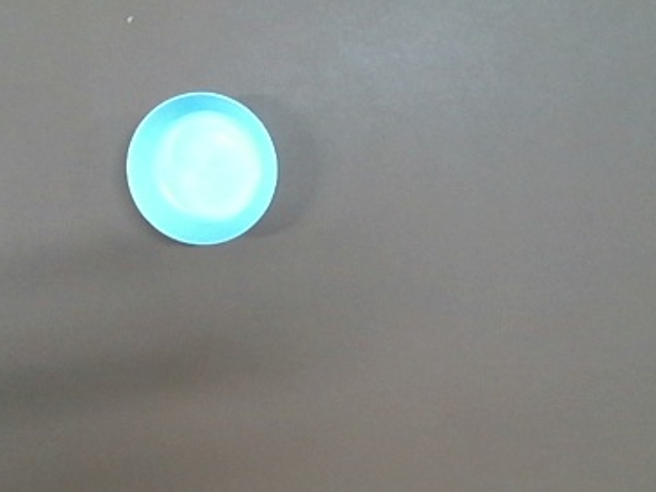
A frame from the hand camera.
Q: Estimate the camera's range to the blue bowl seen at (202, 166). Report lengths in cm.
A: 58.3 centimeters
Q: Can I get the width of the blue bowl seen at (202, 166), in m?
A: 0.124 meters
